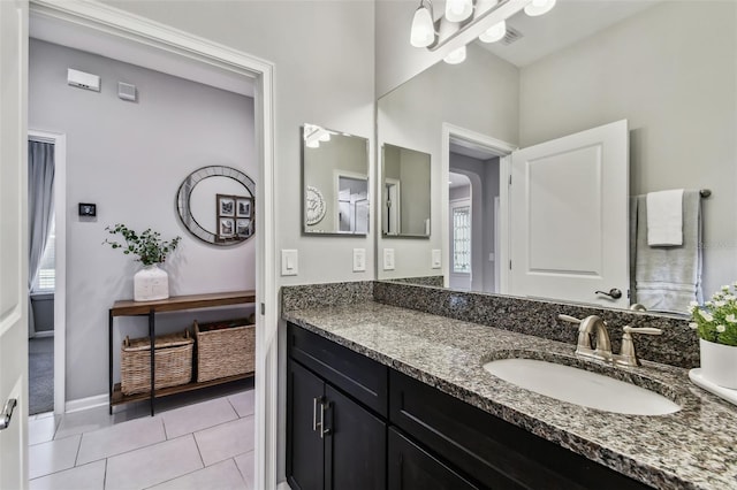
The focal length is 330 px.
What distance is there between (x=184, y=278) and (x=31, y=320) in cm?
315

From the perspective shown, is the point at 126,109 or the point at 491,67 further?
the point at 126,109

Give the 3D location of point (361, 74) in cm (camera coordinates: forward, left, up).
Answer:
(188, 4, 97)

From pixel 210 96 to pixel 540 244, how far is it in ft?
10.0

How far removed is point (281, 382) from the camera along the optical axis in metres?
1.58

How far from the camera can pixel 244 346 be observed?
109 inches

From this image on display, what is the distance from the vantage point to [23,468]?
1.06m

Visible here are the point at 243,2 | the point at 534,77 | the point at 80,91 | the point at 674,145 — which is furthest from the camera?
the point at 80,91

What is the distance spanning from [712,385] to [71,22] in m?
2.15

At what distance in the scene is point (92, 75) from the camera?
245cm

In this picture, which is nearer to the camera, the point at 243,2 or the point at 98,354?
the point at 243,2

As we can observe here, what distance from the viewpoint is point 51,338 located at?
14.1 ft

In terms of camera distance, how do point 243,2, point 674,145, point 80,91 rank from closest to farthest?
point 674,145
point 243,2
point 80,91

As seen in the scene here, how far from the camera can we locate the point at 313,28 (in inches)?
67.4

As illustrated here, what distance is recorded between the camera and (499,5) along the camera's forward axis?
4.25 ft

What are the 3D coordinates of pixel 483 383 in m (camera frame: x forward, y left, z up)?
(0.74, -0.25, -0.31)

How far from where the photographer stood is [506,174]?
132cm

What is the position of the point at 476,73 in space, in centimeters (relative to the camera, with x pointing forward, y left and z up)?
(145, -47, 75)

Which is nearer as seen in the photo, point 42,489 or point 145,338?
point 42,489

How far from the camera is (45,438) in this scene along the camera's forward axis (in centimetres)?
206

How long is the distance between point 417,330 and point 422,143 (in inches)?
39.8

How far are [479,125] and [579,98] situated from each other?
40 centimetres

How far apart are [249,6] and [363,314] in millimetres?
1515
